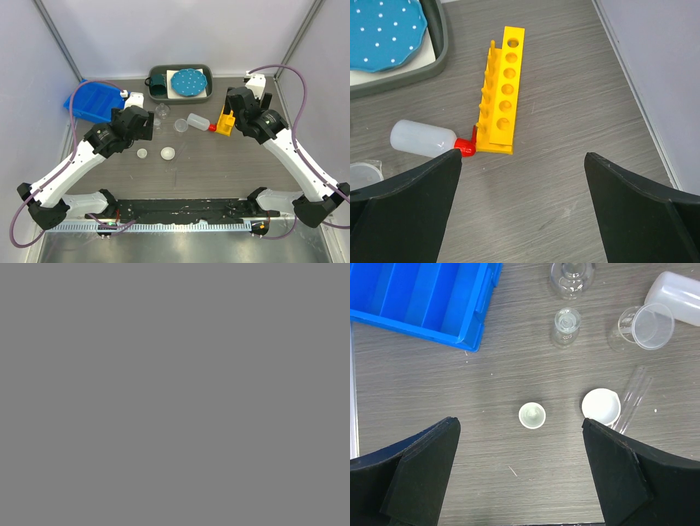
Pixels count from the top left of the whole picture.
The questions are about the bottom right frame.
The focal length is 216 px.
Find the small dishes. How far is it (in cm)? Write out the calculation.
Location: (531, 415)
Endpoints: (518, 416), (546, 416)
Span in pixels = 546 − 518 = 28 px
Real span ≈ 4.7 cm
Depth = focal length × real span ÷ span in pixels = 216 × 4.7 ÷ 28 = 36.3 cm
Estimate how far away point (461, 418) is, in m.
0.416
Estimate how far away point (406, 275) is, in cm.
42.3
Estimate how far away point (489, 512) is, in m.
0.402
